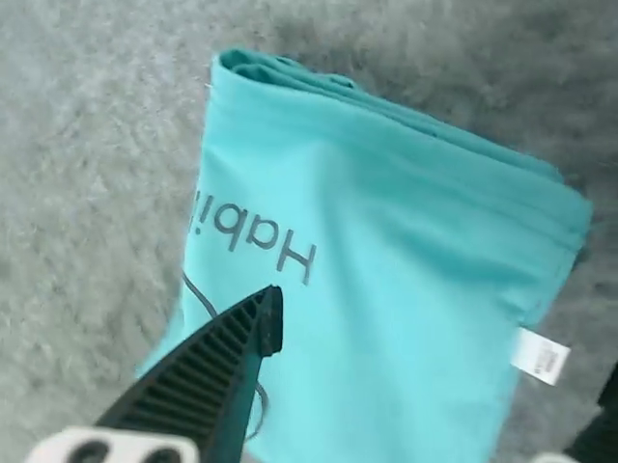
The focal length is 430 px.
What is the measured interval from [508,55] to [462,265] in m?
0.089

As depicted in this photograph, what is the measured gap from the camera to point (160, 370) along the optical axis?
94mm

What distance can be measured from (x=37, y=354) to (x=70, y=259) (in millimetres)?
64

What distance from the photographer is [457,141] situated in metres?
0.172

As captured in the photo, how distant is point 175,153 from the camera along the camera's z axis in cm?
22.9

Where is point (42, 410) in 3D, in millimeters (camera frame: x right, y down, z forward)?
(-162, 106, 257)

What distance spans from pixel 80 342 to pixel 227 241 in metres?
0.129

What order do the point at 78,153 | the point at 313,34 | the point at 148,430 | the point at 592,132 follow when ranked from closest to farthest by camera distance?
the point at 148,430 → the point at 592,132 → the point at 313,34 → the point at 78,153

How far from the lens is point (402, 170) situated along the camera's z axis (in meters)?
0.166

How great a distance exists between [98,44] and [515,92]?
0.219 meters

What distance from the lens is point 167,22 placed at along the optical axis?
0.755 ft

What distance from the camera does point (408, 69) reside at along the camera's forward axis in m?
0.192

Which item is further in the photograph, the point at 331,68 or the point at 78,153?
the point at 78,153

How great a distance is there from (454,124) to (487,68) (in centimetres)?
2.6

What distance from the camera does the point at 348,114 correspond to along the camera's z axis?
0.167 metres

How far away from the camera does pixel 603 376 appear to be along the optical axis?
0.549 feet

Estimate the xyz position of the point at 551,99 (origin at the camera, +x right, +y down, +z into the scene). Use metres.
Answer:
(0.094, -0.053, 0.175)

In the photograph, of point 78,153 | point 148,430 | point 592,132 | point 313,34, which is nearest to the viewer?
point 148,430

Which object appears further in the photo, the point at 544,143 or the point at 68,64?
the point at 68,64

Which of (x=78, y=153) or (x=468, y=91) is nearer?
(x=468, y=91)

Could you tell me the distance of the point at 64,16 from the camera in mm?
251

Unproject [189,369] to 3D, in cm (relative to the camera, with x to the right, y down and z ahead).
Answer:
(-2.8, 3.0, 9.6)
